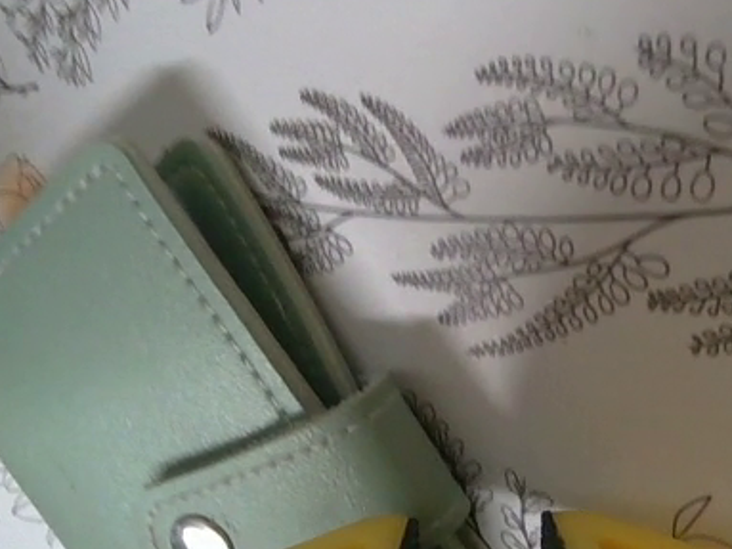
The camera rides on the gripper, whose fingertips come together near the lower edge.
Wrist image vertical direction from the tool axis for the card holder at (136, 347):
up
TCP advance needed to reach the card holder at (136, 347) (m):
0.017
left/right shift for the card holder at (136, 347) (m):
left: 0.046
